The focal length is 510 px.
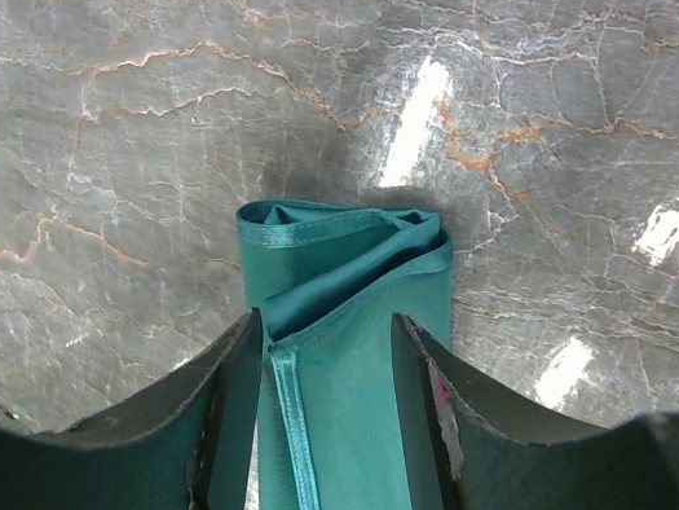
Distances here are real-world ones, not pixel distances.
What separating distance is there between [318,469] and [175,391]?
14.2 centimetres

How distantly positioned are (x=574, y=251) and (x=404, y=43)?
0.09m

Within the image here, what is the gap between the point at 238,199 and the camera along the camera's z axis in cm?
21.6

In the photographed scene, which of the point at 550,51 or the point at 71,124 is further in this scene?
the point at 71,124

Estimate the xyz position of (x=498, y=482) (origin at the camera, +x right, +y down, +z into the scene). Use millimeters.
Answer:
(17, 25, 55)

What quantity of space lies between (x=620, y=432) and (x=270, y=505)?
233 millimetres

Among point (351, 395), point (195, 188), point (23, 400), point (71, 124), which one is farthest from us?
point (23, 400)

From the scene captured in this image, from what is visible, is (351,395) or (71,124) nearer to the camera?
(351,395)

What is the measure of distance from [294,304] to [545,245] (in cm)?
8.6

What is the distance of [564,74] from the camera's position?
0.497ft

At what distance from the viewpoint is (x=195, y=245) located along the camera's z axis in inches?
9.21

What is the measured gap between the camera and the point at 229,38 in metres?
0.20

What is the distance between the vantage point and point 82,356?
0.980 ft

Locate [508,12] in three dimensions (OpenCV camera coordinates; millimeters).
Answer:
(51, -74, 153)

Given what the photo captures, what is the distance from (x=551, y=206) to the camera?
16.4 cm

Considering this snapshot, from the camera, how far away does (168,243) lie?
0.24m

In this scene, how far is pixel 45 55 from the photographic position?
241 mm

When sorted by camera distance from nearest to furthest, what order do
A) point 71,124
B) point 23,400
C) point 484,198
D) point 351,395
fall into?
point 484,198 < point 351,395 < point 71,124 < point 23,400

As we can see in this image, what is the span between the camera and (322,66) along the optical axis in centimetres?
18.3

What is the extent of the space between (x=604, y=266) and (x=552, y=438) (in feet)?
0.38

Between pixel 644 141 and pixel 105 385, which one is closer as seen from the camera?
pixel 644 141

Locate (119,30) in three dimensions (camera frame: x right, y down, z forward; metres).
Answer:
(-0.096, -0.098, 0.218)

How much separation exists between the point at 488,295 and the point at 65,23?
0.22 metres
